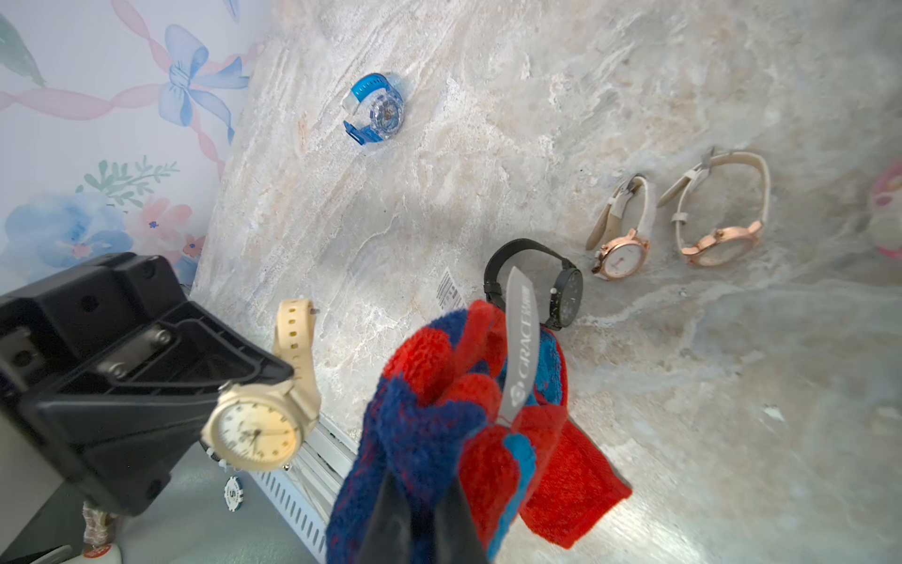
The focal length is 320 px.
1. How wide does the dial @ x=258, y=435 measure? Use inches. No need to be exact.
1 in
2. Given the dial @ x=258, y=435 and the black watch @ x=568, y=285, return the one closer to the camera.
the dial
